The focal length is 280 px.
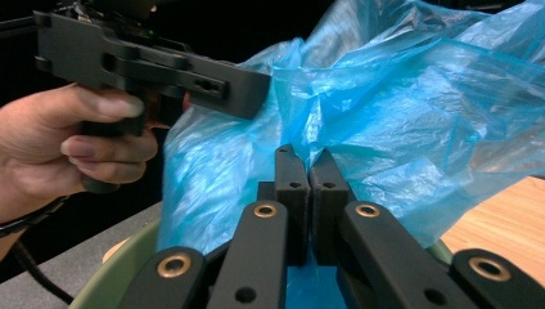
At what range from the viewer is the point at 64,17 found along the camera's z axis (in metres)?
0.145

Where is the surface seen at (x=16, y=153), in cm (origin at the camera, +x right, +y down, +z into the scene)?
(-17.4, -0.1, 18.9)

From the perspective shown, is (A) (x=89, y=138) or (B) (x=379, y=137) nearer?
(B) (x=379, y=137)

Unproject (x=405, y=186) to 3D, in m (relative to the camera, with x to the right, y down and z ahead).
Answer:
(0.053, 0.012, 0.110)

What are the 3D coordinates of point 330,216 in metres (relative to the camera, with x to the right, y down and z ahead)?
(0.017, 0.017, 0.078)

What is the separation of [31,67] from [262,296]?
3.633ft

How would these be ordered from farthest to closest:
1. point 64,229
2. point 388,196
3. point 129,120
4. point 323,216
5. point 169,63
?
1. point 64,229
2. point 129,120
3. point 169,63
4. point 388,196
5. point 323,216

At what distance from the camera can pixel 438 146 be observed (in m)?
0.122

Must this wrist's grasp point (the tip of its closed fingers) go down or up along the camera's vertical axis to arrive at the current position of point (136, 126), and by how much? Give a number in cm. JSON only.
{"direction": "up", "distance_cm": 2.7}

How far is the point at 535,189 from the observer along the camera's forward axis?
1.365ft

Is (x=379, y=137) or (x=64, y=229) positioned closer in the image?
(x=379, y=137)

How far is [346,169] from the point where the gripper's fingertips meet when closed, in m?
0.022

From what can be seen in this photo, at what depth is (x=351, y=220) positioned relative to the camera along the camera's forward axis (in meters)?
0.067

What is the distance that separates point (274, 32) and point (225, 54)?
0.858 ft

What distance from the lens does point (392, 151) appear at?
4.67 inches

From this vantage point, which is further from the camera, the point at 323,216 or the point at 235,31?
the point at 235,31

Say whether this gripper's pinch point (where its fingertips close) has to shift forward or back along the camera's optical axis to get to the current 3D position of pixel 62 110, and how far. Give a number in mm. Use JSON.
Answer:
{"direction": "forward", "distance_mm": 59}

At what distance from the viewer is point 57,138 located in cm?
18.7

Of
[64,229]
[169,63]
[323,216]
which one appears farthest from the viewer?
[64,229]

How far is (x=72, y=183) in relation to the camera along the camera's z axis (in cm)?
21.3

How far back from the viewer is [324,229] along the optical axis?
7.9 centimetres

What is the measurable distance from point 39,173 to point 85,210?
116.5cm

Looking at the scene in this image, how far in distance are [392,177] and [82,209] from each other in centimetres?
135.9

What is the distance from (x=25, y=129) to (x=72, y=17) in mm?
81

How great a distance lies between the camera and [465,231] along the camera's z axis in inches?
14.98

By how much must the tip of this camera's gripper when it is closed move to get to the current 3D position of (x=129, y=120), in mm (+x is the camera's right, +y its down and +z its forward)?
(-102, -31, 69)

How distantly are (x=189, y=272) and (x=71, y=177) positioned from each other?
0.687 feet
